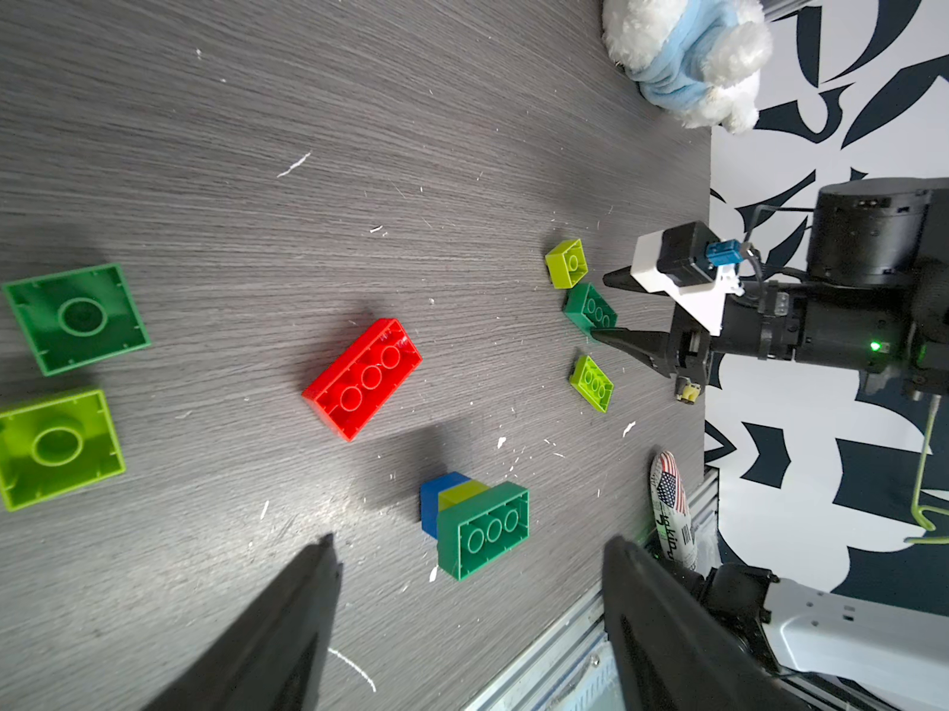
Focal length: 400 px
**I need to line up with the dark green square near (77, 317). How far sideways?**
Probably 14 centimetres to the left.

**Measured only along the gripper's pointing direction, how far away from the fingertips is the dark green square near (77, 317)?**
7 centimetres.

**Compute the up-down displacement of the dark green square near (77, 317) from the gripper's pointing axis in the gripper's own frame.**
The dark green square near (77, 317) is 3 centimetres up.

